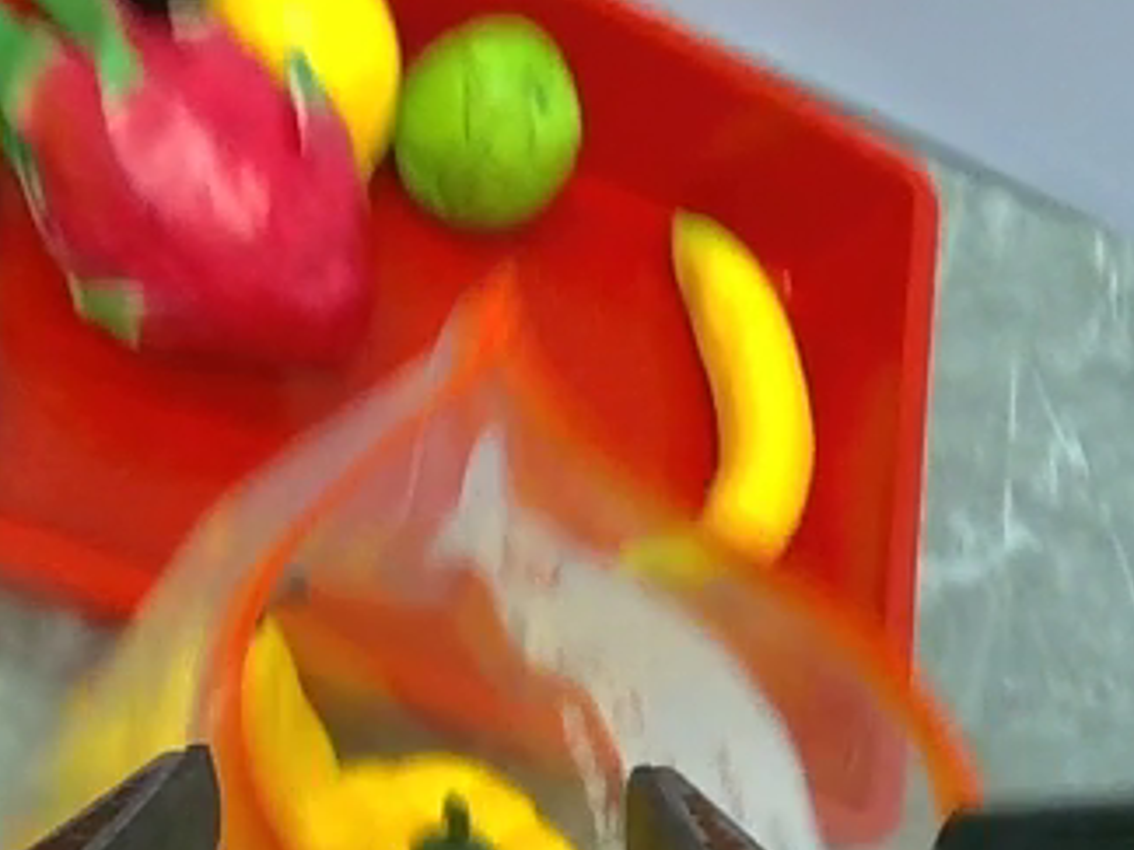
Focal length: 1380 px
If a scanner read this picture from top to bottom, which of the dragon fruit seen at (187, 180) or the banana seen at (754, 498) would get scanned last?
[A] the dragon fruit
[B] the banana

[B]

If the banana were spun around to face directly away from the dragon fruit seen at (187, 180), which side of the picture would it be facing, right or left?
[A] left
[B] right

[B]

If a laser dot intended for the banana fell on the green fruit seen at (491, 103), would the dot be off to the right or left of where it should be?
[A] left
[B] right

[A]

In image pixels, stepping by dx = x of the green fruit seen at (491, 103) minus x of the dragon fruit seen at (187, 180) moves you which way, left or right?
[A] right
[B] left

[A]

